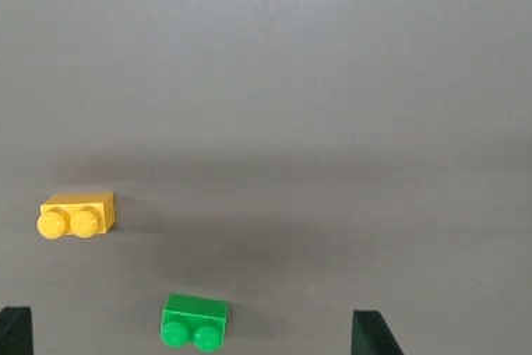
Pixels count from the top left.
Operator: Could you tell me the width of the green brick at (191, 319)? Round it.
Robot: 6 centimeters
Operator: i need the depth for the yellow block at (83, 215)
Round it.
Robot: 50 centimeters
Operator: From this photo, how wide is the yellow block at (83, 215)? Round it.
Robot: 4 centimeters
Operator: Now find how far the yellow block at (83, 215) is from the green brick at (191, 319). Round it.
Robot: 15 centimeters
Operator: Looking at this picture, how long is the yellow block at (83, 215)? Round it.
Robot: 7 centimeters
